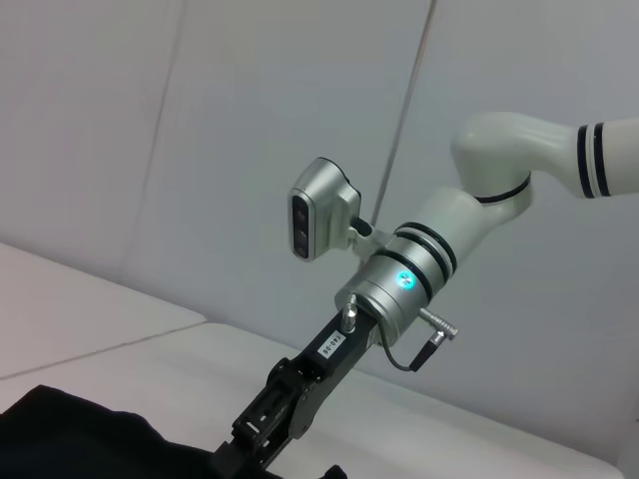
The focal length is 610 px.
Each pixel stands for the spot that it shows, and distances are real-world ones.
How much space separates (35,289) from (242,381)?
1.113 ft

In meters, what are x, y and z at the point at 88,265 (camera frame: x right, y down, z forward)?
(-0.366, 0.037, 0.998)

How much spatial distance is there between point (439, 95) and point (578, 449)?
50.0 centimetres

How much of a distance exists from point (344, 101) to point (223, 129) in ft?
0.629

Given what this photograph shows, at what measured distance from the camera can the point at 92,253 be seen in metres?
0.996

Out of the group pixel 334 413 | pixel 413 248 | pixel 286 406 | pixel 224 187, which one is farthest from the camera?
pixel 224 187

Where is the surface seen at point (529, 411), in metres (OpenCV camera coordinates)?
(0.287, 0.223, 0.814)

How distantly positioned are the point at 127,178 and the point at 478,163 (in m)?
0.631

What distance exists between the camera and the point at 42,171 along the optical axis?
3.323ft

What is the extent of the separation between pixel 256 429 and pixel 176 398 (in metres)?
0.229

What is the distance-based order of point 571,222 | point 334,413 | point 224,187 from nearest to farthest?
point 334,413, point 571,222, point 224,187

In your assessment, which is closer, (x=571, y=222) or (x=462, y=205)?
(x=462, y=205)

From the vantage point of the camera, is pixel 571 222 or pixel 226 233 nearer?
pixel 571 222

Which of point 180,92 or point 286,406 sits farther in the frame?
point 180,92

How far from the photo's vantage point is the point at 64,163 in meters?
1.001

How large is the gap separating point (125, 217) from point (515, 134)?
66.8 cm

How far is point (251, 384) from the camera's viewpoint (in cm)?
70.1

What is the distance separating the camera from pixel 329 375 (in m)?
0.436

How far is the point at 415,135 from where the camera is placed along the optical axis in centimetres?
84.2

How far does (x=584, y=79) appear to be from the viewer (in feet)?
2.556

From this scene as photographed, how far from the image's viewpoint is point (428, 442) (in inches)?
26.29

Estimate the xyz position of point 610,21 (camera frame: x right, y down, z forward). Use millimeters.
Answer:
(372, -278, 768)

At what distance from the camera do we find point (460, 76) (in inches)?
32.37
